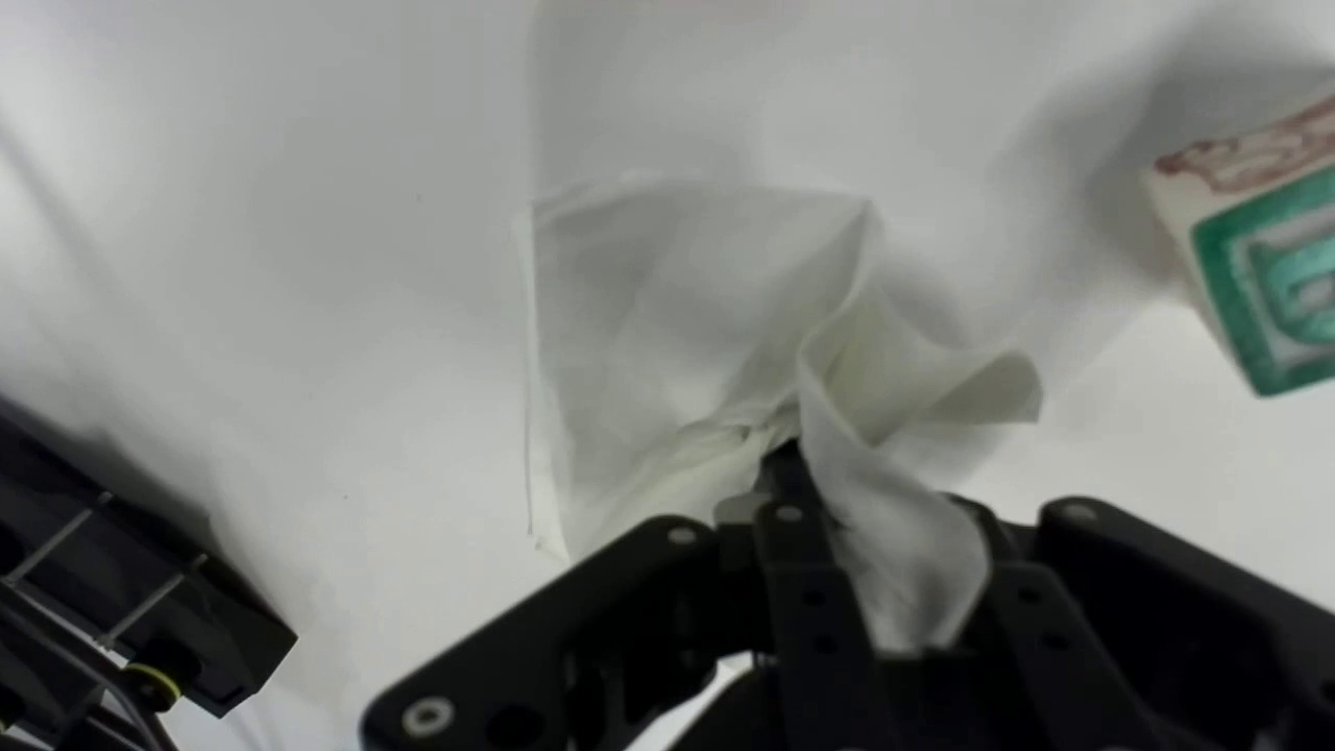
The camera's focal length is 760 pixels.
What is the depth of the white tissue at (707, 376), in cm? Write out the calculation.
Physical span: about 10.0 cm
Edges: (530, 326), (955, 447)
Span in the image = sqrt((955 - 530)^2 + (447 - 326)^2) = 442 px
Distance = focal length * physical span / span in the image = 760 * 10.0 / 442 = 17.2 cm
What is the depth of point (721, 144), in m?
0.148
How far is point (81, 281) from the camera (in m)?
0.209
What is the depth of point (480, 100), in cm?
15.5
